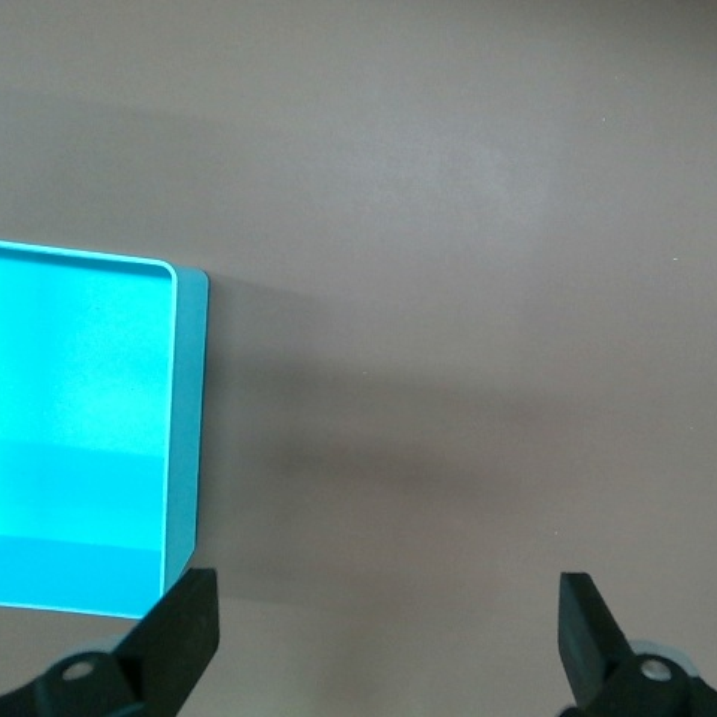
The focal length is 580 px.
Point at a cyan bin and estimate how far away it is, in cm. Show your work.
Position in the image: (75, 347)
Edges: (58, 610), (77, 252)
Size in pixels = sqrt((77 - 58)**2 + (610 - 252)**2) = 359 px
Physical size ~ 33.5 cm
Depth = focal length * physical size / size in pixels = 580 * 33.5 / 359 = 54.1 cm
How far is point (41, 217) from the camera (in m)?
0.558
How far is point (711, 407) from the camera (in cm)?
60.3
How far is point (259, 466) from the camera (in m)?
0.604
